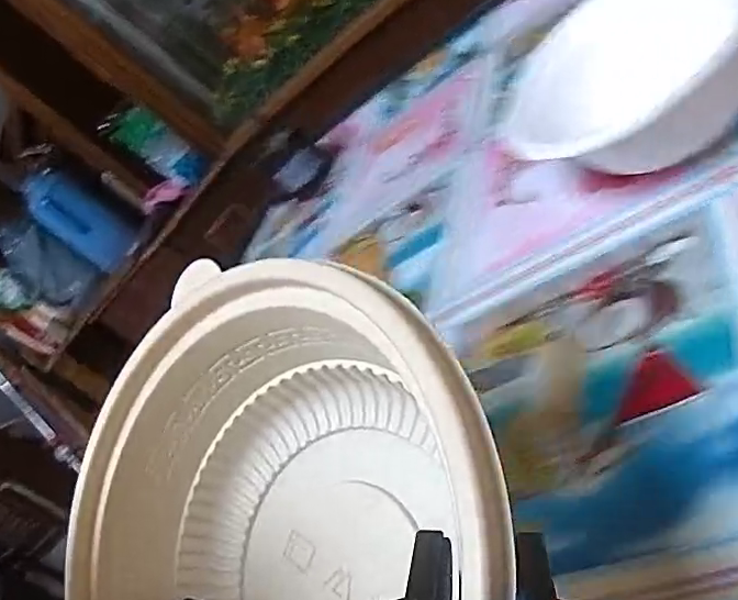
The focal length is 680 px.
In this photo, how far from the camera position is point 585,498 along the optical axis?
18.9 cm

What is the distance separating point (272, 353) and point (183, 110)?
1475 mm

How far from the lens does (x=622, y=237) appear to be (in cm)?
25.2

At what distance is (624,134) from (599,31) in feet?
0.344

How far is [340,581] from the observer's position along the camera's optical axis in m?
0.159

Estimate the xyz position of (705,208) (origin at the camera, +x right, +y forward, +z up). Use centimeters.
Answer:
(12.1, 22.5, 3.7)

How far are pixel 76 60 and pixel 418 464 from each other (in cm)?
178.5

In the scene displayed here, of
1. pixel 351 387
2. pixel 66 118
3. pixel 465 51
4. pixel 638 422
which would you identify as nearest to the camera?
pixel 351 387

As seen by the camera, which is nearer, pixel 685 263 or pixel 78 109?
pixel 685 263

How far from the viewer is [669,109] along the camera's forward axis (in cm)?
21.9

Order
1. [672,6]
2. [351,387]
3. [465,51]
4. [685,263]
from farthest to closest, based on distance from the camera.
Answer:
1. [465,51]
2. [672,6]
3. [685,263]
4. [351,387]

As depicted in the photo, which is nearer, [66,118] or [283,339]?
[283,339]

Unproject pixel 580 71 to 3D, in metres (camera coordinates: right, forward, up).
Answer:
(0.097, 0.302, 0.112)

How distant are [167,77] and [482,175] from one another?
1321 mm

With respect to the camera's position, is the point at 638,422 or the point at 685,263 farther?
the point at 685,263

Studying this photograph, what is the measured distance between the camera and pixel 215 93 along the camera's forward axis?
1537 millimetres

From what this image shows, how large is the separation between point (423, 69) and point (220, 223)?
1060mm

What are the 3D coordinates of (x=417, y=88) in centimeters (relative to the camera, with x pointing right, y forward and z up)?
(4.0, 59.4, 19.2)

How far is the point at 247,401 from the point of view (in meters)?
0.183

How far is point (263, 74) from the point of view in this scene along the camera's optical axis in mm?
1448

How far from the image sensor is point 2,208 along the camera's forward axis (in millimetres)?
1941

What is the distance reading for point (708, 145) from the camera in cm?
24.6

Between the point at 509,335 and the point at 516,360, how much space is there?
0.055 ft
